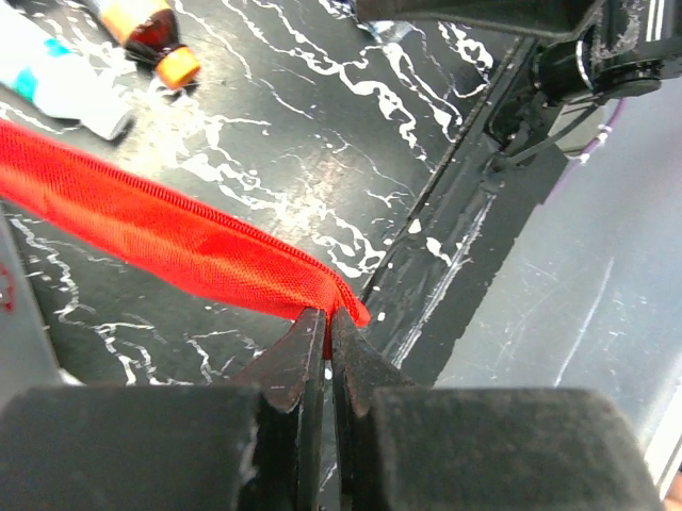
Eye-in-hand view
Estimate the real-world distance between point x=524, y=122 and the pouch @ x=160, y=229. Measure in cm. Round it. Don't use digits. Forty-two centimetres.
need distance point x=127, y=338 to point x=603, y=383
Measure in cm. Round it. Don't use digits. Fifty-seven centimetres.
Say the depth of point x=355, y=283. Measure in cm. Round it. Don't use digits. Forty centimetres.
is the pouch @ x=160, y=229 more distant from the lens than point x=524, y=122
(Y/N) N.
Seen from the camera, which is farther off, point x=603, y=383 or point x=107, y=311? Point x=603, y=383.
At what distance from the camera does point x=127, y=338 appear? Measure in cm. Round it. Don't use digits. Thirty-three centimetres.
